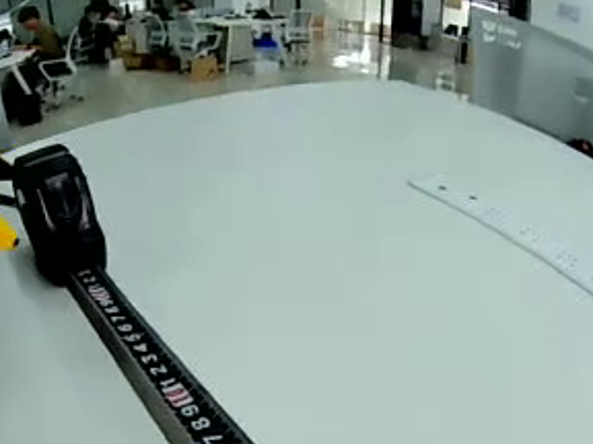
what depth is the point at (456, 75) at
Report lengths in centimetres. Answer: 502.0 cm
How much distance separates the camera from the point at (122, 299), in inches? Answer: 9.3 in
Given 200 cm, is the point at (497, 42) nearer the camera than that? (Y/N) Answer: Y
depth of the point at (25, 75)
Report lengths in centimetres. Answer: 316.9 cm
